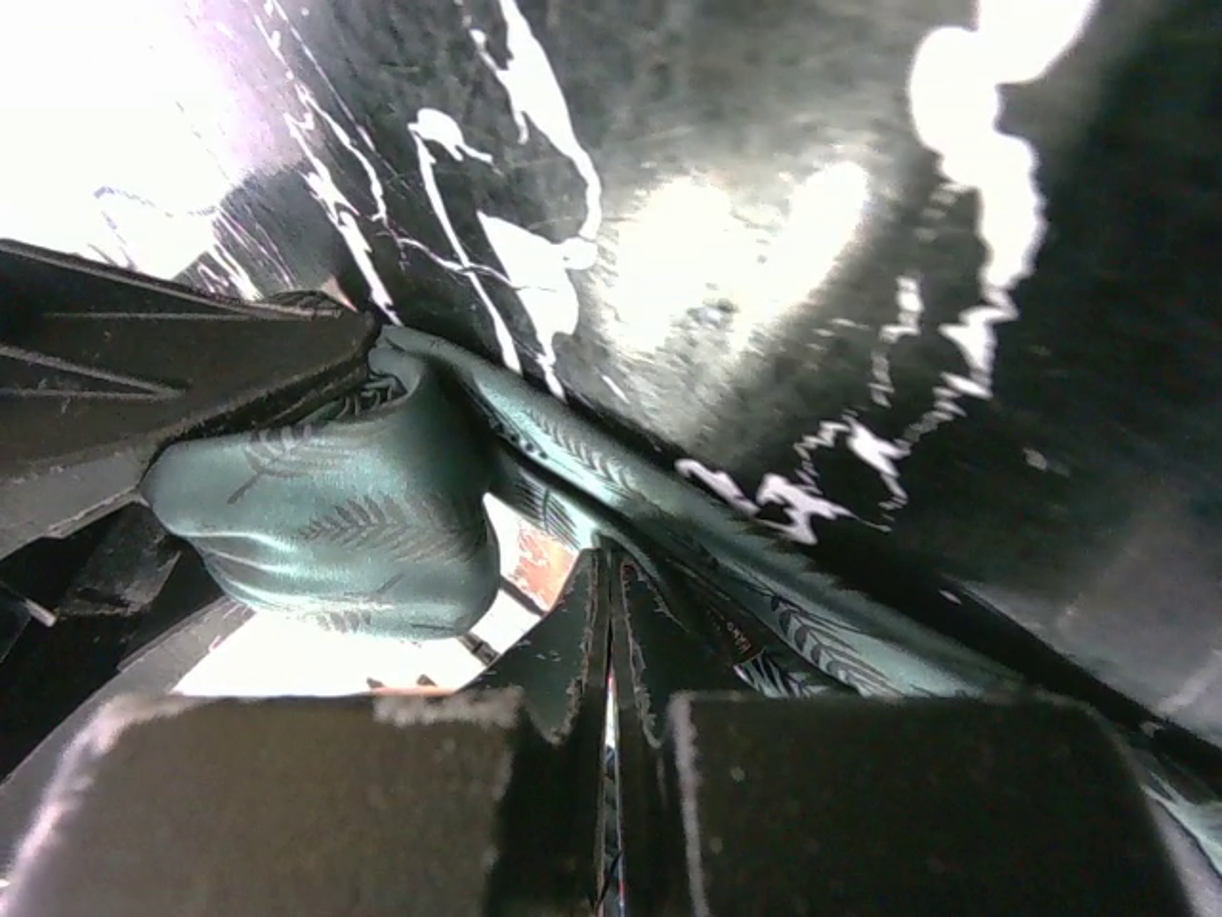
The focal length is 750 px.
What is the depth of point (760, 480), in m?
0.095
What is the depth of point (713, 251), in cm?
6.6
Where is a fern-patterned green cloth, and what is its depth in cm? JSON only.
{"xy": [346, 520], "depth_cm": 13.1}
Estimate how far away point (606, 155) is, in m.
0.065
